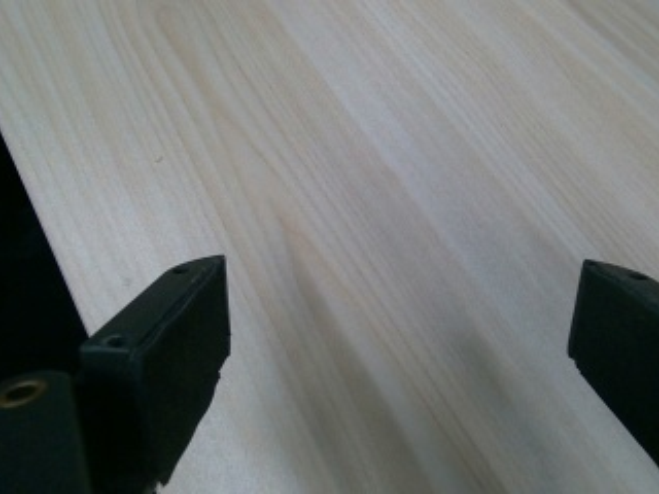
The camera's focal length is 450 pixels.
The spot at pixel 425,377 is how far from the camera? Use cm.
12.8 cm
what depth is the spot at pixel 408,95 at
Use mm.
157 mm
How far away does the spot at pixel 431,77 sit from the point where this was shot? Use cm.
15.9 cm
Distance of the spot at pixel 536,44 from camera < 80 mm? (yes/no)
No
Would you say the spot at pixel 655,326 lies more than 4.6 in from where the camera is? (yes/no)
No
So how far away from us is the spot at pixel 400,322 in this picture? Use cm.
13.3 cm
